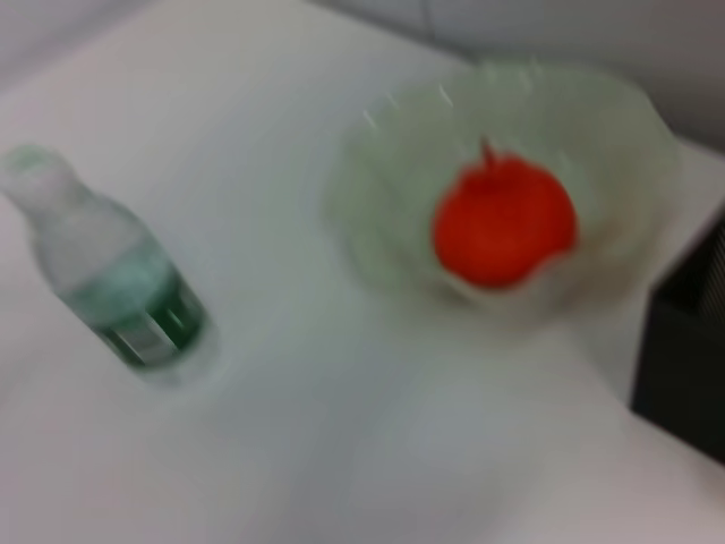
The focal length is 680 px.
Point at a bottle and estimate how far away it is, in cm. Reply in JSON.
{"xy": [102, 261], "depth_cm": 35.5}
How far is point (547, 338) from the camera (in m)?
0.412
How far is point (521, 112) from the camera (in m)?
0.500
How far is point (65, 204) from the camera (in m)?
0.332
